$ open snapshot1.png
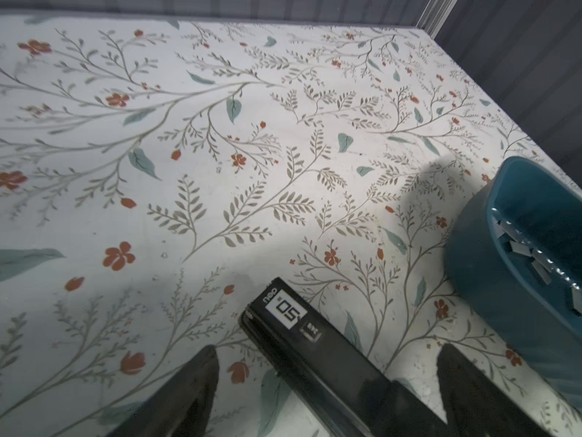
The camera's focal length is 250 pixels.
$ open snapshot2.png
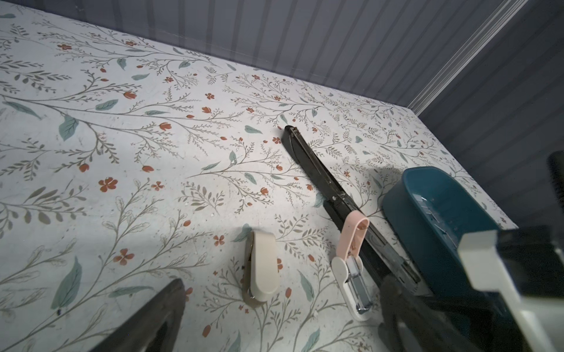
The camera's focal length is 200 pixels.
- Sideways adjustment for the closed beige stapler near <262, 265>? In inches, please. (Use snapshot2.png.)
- Maybe 0.7 in left.
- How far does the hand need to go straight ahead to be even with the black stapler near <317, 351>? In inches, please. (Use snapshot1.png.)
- Looks like 0.9 in.
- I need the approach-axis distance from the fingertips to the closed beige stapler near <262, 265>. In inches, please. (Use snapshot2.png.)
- Approximately 2.7 in.
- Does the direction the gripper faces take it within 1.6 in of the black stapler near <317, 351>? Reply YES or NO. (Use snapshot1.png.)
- YES
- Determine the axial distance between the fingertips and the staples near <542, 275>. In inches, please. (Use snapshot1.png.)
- Looks like 5.7 in.
